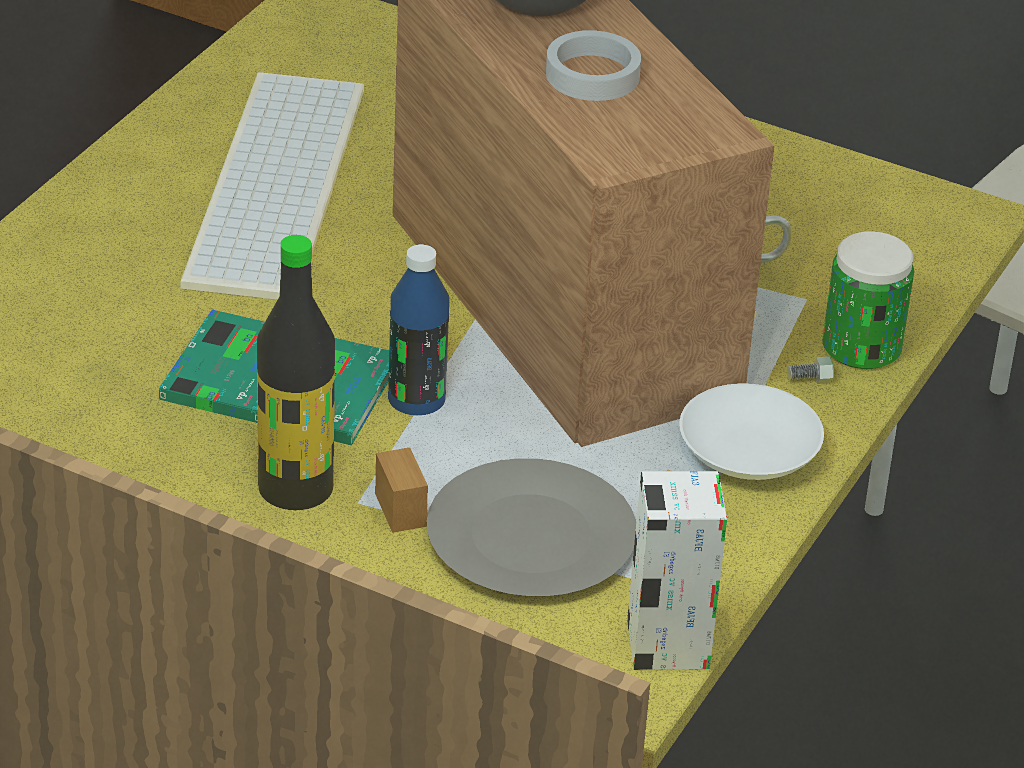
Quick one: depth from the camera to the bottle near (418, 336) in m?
3.09 m
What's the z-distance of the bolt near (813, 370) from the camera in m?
3.21 m
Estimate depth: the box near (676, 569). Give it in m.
2.78 m
